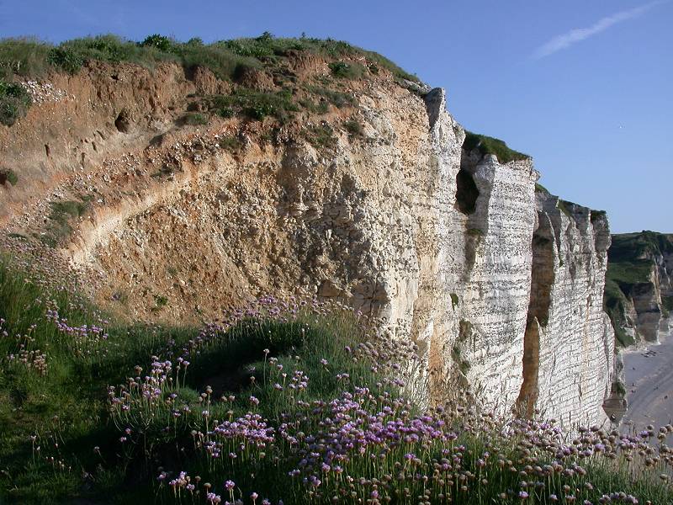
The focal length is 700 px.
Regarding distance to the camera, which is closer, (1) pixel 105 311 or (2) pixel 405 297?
(1) pixel 105 311

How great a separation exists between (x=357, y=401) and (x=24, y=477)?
8.54 feet

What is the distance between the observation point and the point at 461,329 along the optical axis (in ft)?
66.4

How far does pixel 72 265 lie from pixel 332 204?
18.8ft

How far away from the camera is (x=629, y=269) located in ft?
257

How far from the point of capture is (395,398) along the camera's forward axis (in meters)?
5.84

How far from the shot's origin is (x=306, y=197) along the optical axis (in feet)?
46.8

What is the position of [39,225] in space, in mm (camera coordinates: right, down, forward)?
(-4583, -421, 10711)

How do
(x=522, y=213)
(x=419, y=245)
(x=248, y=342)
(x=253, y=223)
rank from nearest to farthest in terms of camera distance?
1. (x=248, y=342)
2. (x=253, y=223)
3. (x=419, y=245)
4. (x=522, y=213)

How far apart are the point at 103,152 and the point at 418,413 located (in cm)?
889

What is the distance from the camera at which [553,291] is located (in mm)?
27016

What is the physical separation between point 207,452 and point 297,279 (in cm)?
850

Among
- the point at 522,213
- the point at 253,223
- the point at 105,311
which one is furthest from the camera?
the point at 522,213

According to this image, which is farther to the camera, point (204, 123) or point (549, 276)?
point (549, 276)

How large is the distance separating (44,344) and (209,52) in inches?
369

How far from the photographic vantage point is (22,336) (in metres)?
7.48

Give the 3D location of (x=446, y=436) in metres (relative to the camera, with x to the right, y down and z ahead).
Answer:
(0.77, 1.29, 4.89)

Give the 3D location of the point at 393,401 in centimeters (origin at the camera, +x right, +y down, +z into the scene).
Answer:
(46, 121, 564)

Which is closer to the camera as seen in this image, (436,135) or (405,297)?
(405,297)

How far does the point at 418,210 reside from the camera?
1711cm

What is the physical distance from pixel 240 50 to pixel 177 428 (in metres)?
12.5

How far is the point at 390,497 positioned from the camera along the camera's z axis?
14.0 feet

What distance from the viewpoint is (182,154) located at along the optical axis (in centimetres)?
1301
